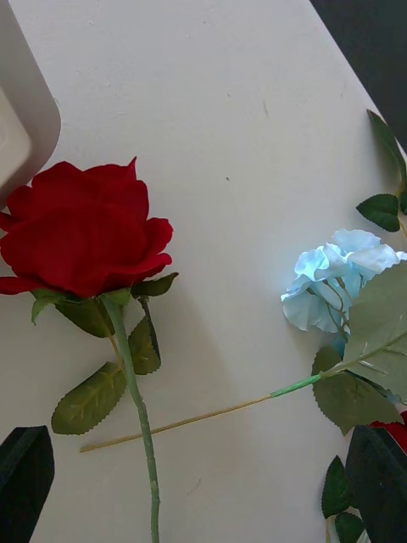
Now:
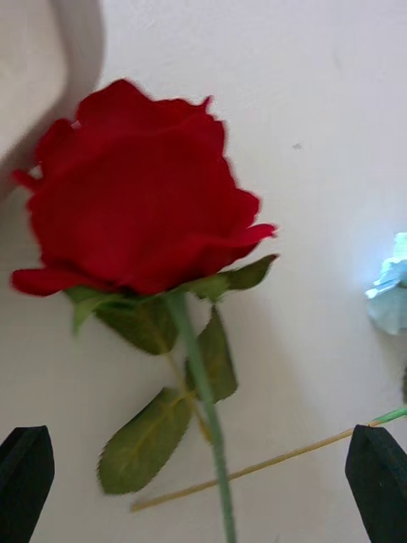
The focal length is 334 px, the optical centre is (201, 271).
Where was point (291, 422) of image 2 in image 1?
[211, 393]
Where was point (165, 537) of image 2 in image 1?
[106, 472]
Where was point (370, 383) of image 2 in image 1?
[280, 367]
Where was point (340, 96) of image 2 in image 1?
[266, 137]
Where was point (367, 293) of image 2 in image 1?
[281, 296]
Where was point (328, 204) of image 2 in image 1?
[251, 225]
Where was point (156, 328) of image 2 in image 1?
[102, 318]
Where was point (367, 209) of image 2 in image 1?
[285, 229]
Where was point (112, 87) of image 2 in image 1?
[56, 166]
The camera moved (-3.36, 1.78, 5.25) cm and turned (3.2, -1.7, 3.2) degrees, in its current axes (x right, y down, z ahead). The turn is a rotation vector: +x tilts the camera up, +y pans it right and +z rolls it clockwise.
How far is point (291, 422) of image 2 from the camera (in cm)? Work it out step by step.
Same point in image 1: (211, 393)
Lens distortion: small
Corrected for the turn = (211, 393) rotated by (-3.2, 1.7, -3.2) degrees = (229, 414)
Disparity in x = 229 - 291 = -62 px
Pixels from centre = 229 - 201 = 28 px
Depth = (focal length * move right - pixels from centre * move ahead) / disparity = (334 * (-3.36) - 28 * 5.25) / (-62) = (-1122.24 - 147) / (-62) = -1269.24 / (-62) = 20.5 cm
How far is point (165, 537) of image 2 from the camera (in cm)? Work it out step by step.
Same point in image 1: (106, 472)
Lens distortion: too large to triangulate
Depth by eye ~ 17.5 cm
